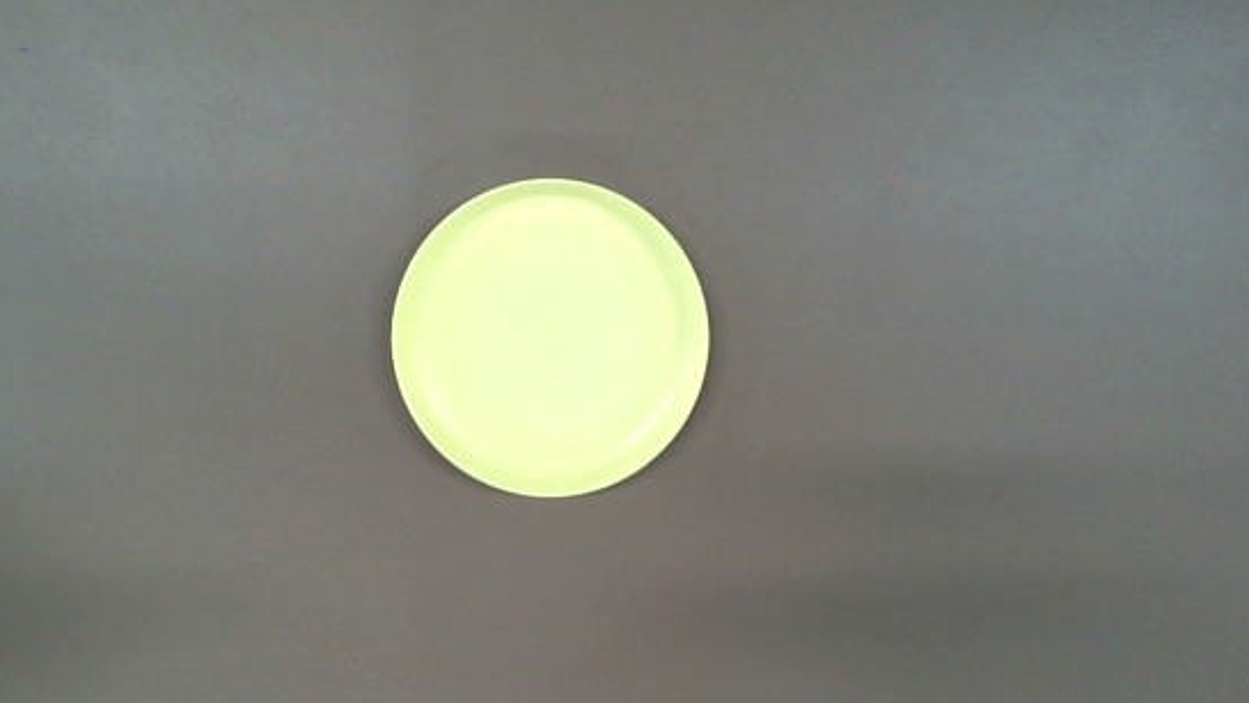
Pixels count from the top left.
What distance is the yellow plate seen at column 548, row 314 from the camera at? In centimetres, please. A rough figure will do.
About 53 cm

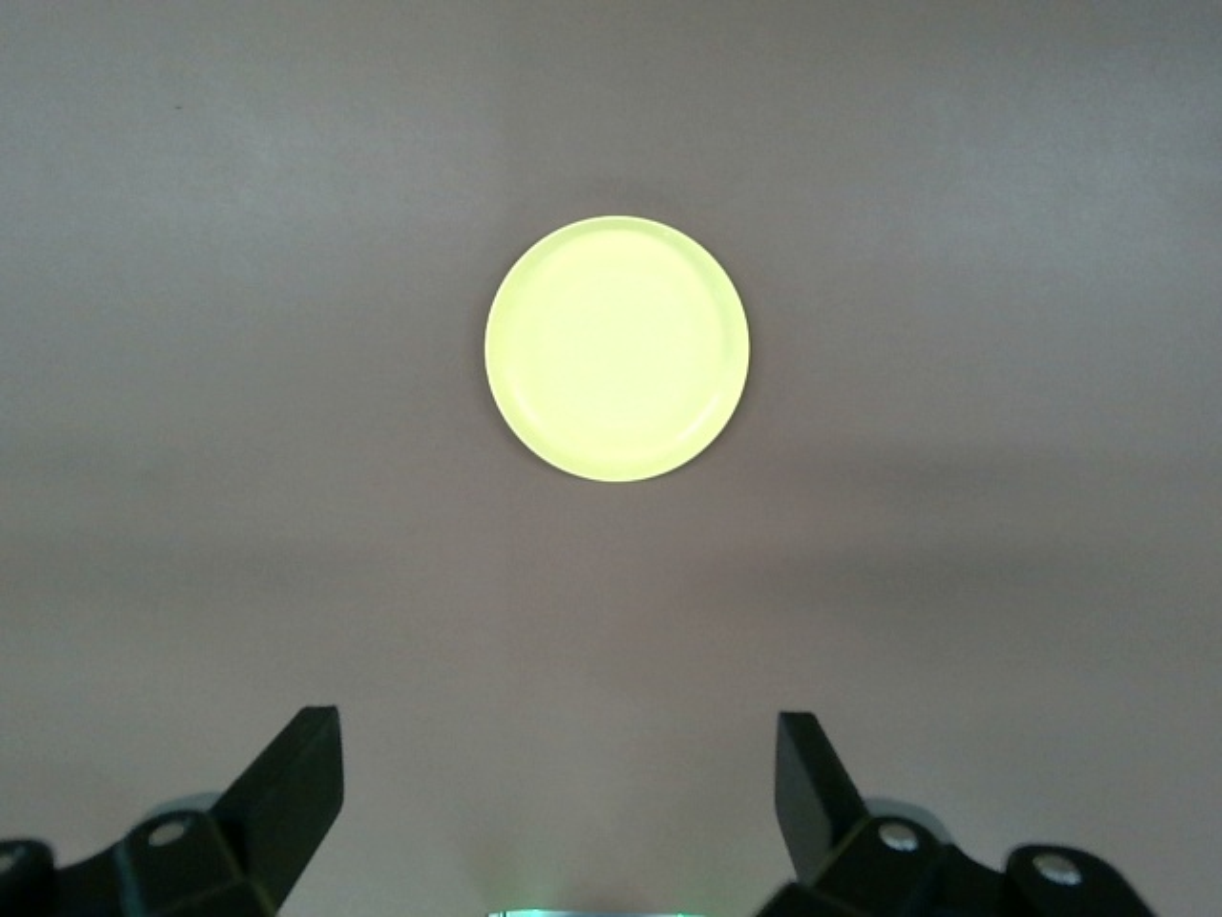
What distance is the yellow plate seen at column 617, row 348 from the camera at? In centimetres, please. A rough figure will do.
About 53 cm

